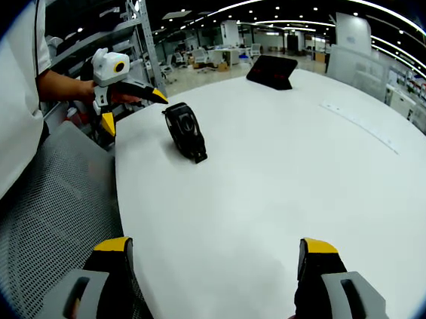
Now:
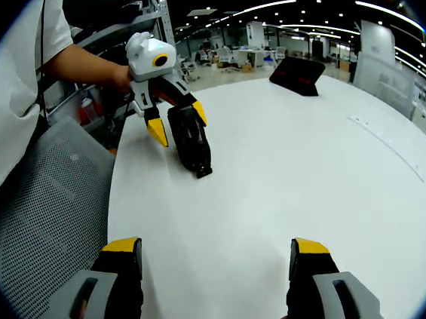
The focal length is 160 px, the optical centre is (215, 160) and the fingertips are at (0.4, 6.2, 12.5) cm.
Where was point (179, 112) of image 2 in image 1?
[176, 110]
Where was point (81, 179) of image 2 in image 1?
[86, 179]
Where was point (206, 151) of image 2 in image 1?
[200, 141]
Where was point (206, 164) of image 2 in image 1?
[202, 151]
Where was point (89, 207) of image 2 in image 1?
[96, 203]
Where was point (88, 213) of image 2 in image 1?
[95, 208]
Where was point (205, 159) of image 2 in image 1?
[201, 147]
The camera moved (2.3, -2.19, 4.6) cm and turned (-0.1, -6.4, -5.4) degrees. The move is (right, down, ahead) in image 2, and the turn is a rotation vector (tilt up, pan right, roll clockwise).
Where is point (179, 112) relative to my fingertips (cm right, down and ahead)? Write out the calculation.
Same point in image 1: (176, 110)
Lens distortion: small
With the camera's turn undone = (176, 110) rotated by (0.1, 6.4, 5.4) degrees = (199, 108)
Parallax in x = 199 - 179 = 20 px
Pixels from centre = 199 - 215 = -16 px
Depth = (focal length * move right - pixels from centre * move ahead) / parallax = (160 * 2.3 - (-16) * 4.6) / 20 = (368 - (-73.6)) / 20 = 441.6 / 20 = 22.1 cm
Right of the camera ≈ -5.3 cm
Down from the camera ≈ -7.0 cm
Offset = (right, down, depth) - fingertips = (-5.3, -7.0, 22.1) - (0.4, 6.2, 12.5) = (-5.7, -13.2, 9.6) cm
Between the fingers? no
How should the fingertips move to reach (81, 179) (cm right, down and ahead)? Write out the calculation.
Same point in image 1: (86, 179)
Lens distortion: too large to triangulate
Depth by eye ≈ 21.2 cm
Right of the camera ≈ -24.2 cm
Down from the camera ≈ 3.4 cm
Offset = (right, down, depth) - fingertips = (-24.2, 3.4, 21.2) - (0.4, 6.2, 12.5) = (-24.6, -2.8, 8.7) cm
Between the fingers? no
